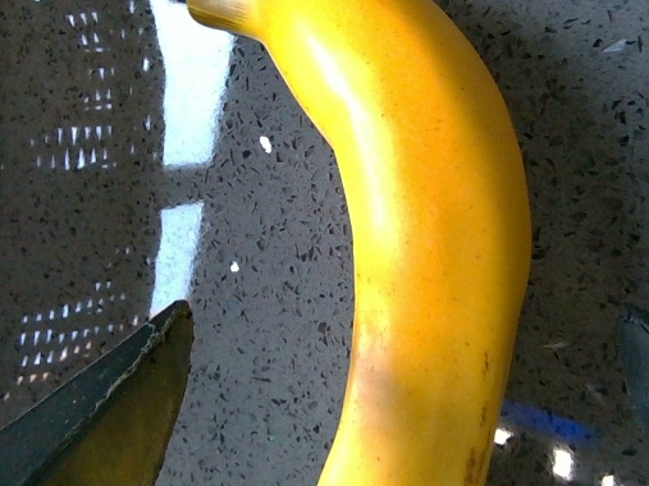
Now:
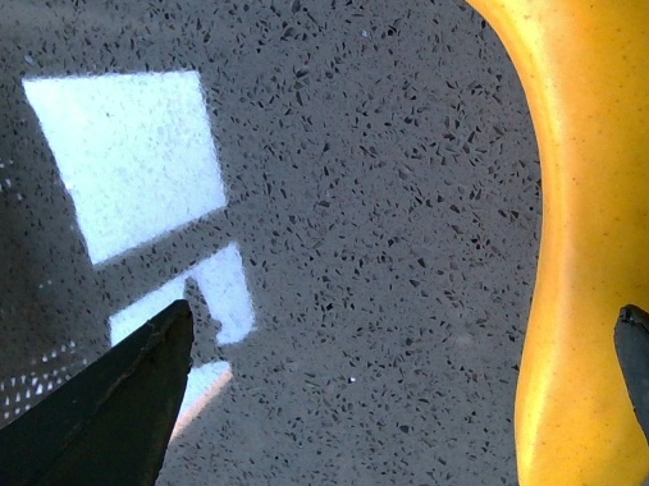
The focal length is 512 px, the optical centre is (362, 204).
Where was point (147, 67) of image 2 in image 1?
hidden
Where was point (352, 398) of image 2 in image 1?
out of view
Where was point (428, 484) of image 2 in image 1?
out of view
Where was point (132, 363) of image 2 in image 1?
on the gripper
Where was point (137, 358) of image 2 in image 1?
on the gripper
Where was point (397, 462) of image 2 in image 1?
out of view
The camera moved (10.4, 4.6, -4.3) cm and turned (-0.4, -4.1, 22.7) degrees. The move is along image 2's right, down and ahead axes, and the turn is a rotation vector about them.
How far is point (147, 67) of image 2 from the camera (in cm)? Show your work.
In image 1: hidden, so can't triangulate
Depth by eye ≈ 17.3 cm
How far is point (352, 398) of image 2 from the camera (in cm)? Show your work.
In image 1: out of view, so can't triangulate
Depth by eye ≈ 18.1 cm
